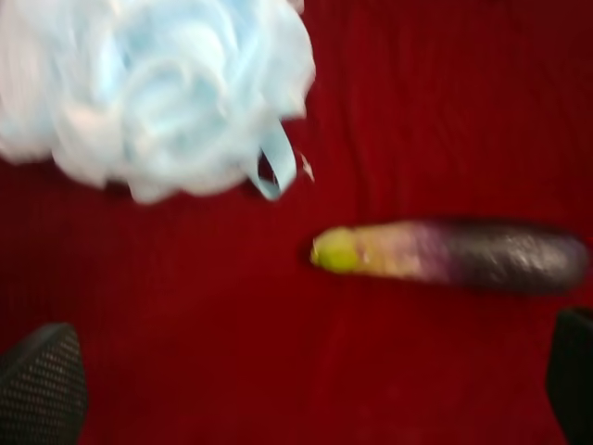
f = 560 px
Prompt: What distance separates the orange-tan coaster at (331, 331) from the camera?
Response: I don't see an orange-tan coaster.

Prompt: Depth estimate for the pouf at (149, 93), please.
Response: 9.6 inches

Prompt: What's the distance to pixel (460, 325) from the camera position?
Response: 13.8 inches

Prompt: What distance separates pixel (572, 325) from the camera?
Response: 4.3 inches

